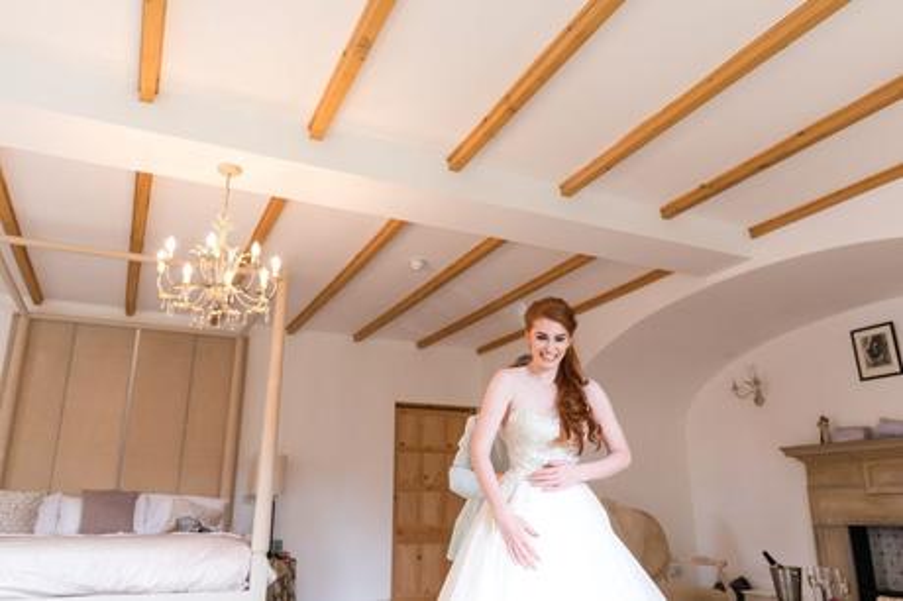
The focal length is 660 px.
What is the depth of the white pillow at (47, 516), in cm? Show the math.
Edges: (50, 493), (44, 535)
Actual span ≈ 27.8 cm
Span in the image = √((50 - 44)² + (535 - 493)²) = 42 px
Depth = focal length · actual span / span in the image = 660 · 27.8 / 42 = 436.9 cm
